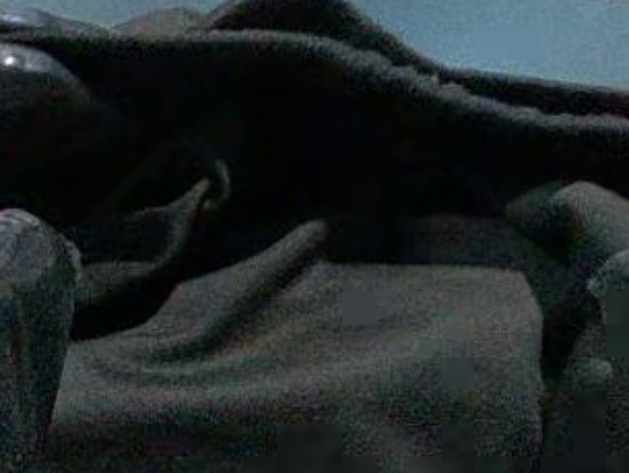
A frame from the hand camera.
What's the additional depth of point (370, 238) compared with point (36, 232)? 108 mm
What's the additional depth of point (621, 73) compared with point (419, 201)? 218 mm
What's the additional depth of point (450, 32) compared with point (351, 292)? 196 mm
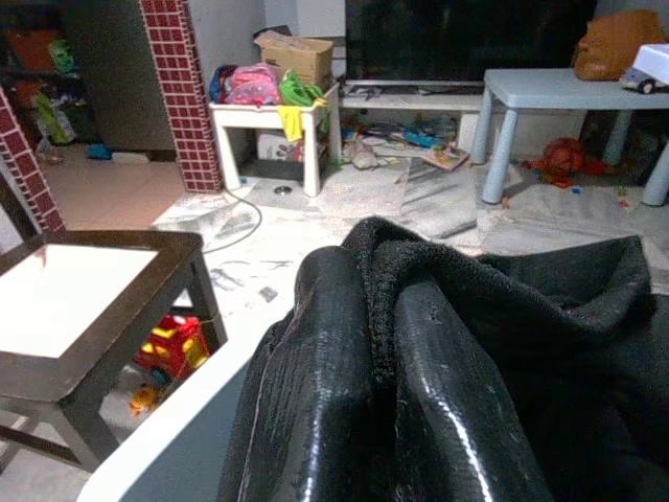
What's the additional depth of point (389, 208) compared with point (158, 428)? 1360 mm
